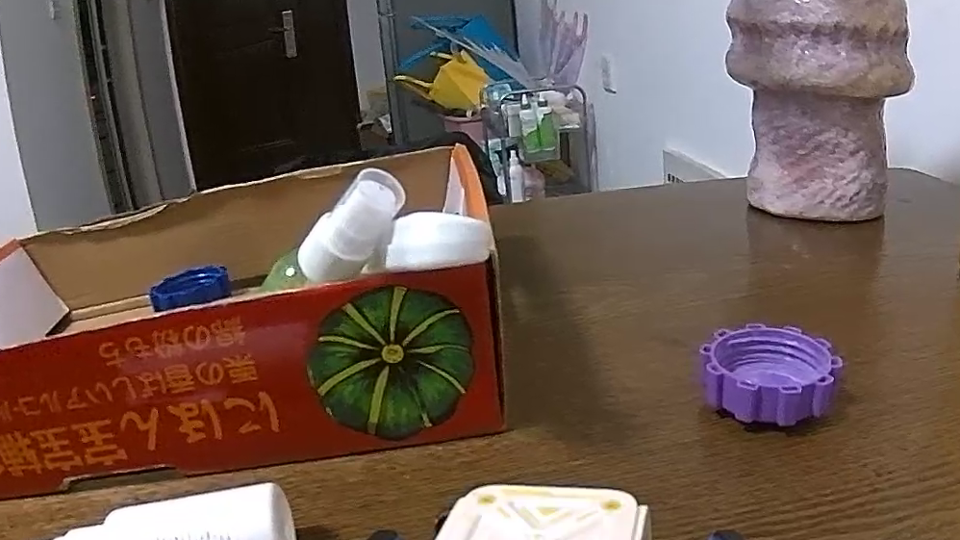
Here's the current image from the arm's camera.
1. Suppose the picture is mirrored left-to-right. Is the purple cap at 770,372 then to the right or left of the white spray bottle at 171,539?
Left.
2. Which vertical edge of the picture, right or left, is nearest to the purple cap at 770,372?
Right.
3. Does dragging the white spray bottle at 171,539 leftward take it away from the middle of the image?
Yes.
